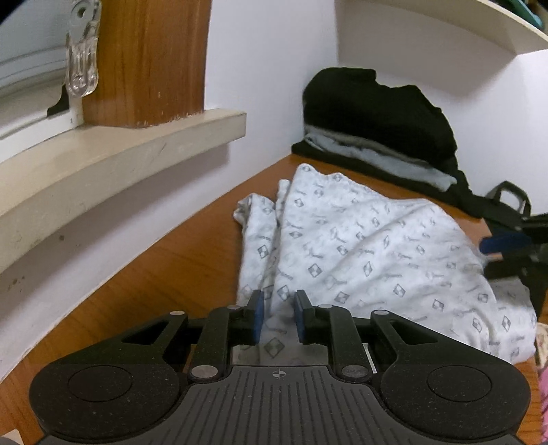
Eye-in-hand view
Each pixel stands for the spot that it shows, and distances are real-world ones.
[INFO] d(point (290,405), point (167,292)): 16.7 cm
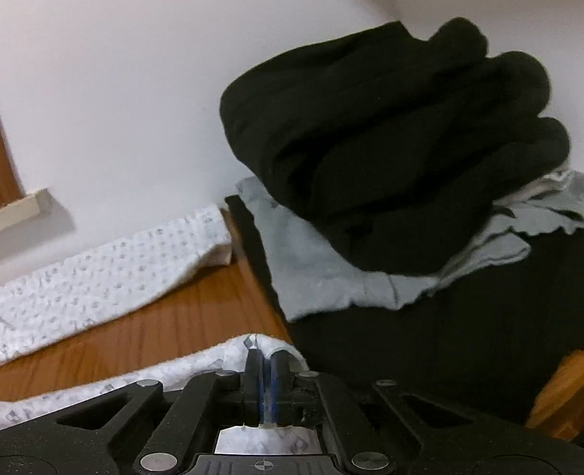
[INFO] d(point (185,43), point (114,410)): 45.3 cm
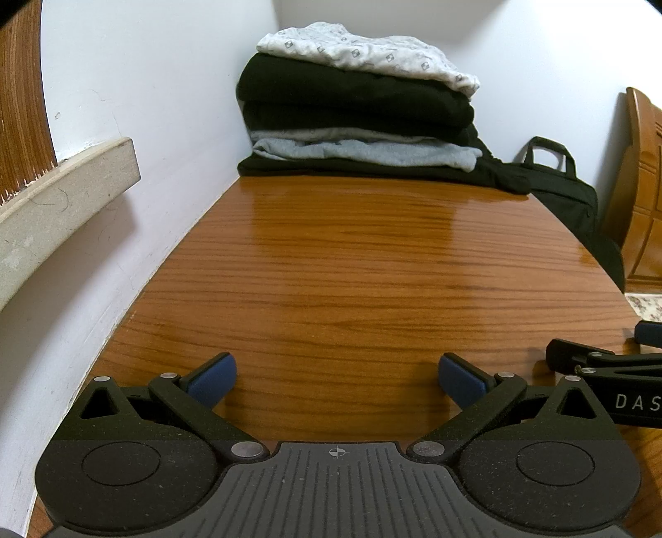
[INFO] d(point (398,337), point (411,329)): 1.1 cm
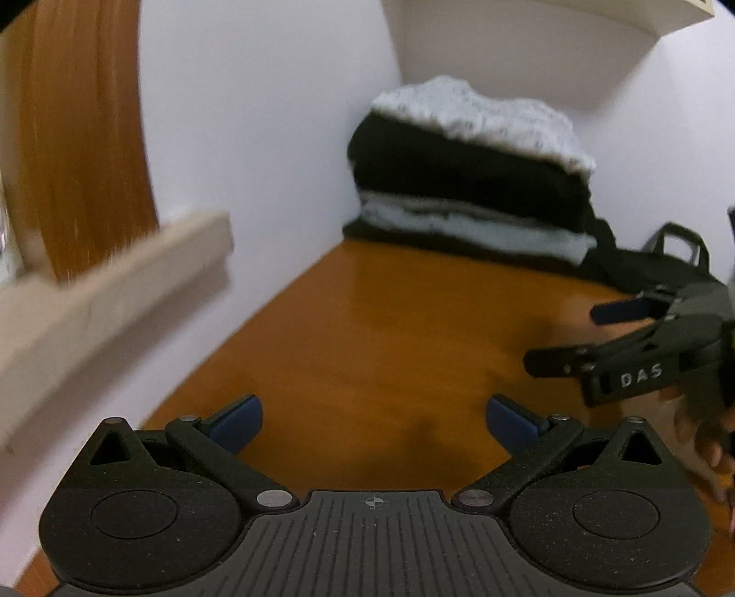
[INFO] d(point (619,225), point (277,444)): 75.0 cm
